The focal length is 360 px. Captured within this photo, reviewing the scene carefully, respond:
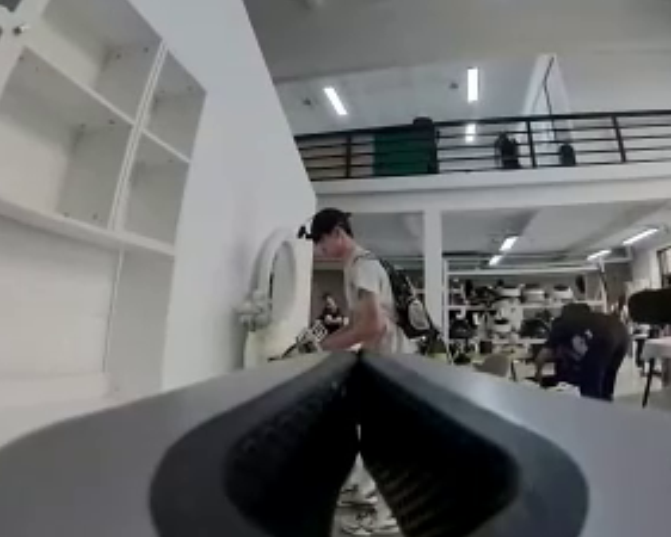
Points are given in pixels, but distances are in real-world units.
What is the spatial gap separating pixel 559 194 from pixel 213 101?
426.9 centimetres

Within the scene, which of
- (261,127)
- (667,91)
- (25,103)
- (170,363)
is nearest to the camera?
(25,103)

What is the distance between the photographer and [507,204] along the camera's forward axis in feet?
13.829

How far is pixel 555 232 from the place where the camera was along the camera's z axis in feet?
19.011

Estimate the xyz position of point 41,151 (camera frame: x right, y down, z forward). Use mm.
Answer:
(-851, -287, 836)

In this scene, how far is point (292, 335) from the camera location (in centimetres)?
258.4

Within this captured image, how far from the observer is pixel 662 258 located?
19.240ft

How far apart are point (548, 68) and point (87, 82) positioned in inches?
257.69

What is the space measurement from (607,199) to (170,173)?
4.934 meters

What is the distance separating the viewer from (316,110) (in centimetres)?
610.6

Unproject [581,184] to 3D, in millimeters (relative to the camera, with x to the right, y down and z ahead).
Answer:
(3179, -938, 3992)

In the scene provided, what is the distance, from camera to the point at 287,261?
8.273 feet

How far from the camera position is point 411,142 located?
15.753 ft

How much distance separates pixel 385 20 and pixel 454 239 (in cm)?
397.2

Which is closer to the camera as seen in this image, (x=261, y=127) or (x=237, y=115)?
(x=237, y=115)

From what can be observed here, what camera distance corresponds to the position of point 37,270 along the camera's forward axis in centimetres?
90.6

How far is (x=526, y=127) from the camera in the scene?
14.699 ft

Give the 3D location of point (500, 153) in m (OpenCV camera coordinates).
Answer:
(2.322, -1.529, 4.554)

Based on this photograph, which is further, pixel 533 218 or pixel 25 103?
pixel 533 218

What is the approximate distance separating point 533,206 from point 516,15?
3.242 metres

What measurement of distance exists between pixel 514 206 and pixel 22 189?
4.648m

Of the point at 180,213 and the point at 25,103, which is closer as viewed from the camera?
the point at 25,103

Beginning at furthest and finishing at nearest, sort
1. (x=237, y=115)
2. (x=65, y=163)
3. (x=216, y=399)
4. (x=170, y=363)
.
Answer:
(x=237, y=115), (x=170, y=363), (x=65, y=163), (x=216, y=399)
